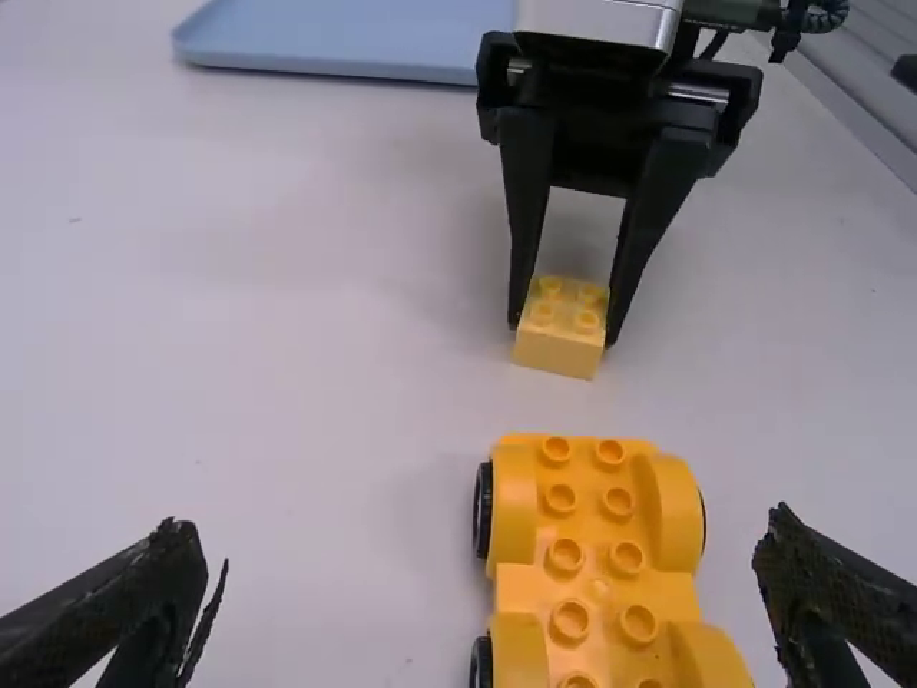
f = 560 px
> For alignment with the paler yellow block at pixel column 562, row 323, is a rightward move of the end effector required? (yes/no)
yes
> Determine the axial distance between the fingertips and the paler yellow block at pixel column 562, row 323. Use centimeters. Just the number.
12.5
